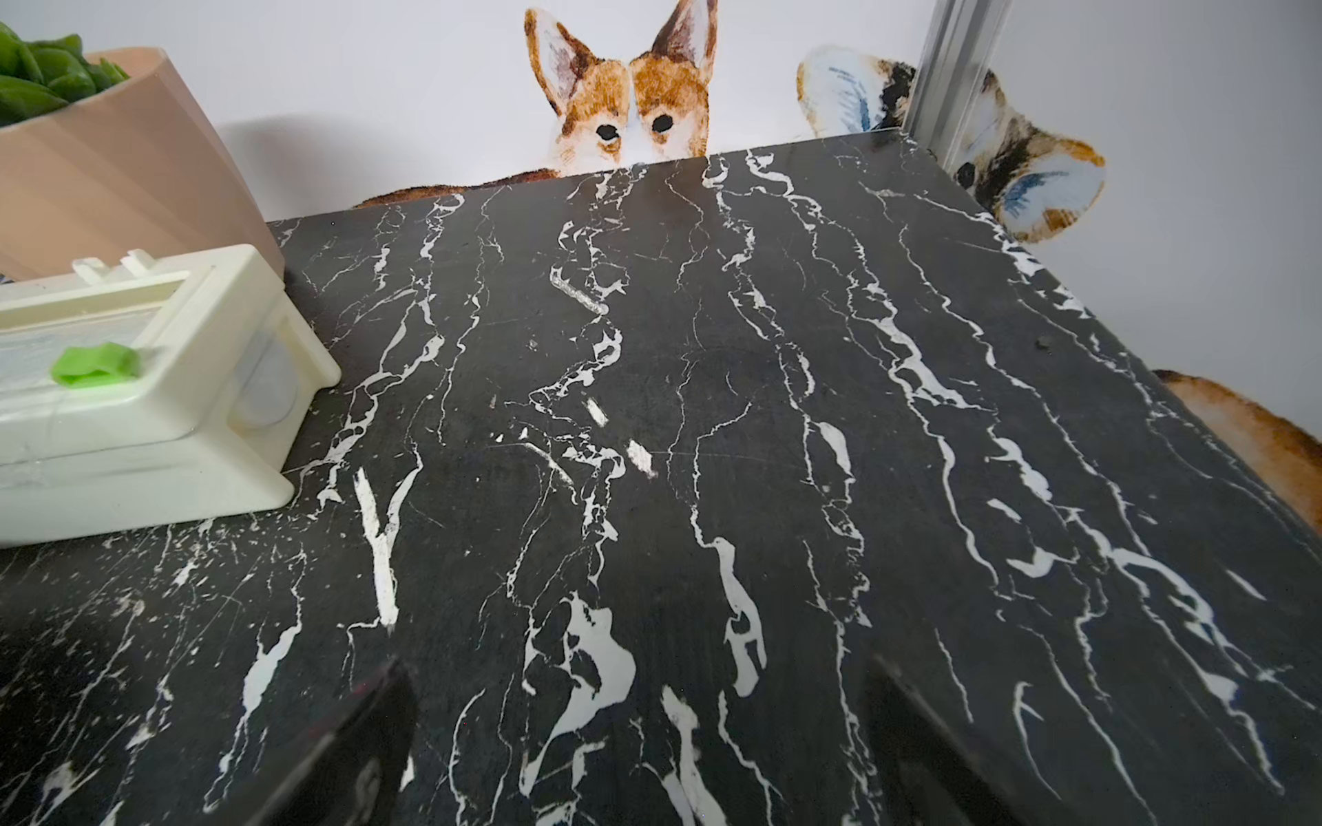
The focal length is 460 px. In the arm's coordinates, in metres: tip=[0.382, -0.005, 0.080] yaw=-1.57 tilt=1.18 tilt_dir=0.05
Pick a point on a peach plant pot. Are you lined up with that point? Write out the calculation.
Peach plant pot: pixel (121, 176)
Spot straight below the gripper: (665, 740)
Error right in the image ≈ -0.257 m
Error up in the image ≈ 0.208 m
Image right, in the arm's axes = (cos(yaw), sin(yaw)) = (cos(-1.57), sin(-1.57)) = (0.001, -1.000)
Image up, in the arm's axes = (-sin(yaw), cos(yaw)) = (1.000, 0.001)
Move = error right · image right + error up · image up = -0.257 · (0.001, -1.000) + 0.208 · (1.000, 0.001) = (0.208, 0.257) m
Target = tip + move = (0.382, -0.005) + (0.208, 0.257) = (0.590, 0.252) m
Distance to move = √(0.208² + 0.257²) = 0.331 m
Lined up (within 0.02 m)? 0.331 ≥ 0.02, so no
